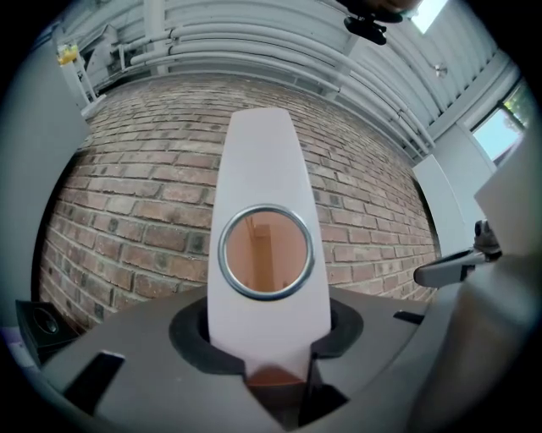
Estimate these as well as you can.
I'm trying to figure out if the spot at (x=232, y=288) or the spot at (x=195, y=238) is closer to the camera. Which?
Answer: The spot at (x=232, y=288).
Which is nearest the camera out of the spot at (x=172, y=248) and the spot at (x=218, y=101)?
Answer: The spot at (x=172, y=248).
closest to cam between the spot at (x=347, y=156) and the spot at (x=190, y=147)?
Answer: The spot at (x=190, y=147).
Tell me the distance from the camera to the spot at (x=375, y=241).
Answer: Roughly 15.6 inches.
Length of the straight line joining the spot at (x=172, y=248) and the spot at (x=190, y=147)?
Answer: Roughly 12.5 inches.
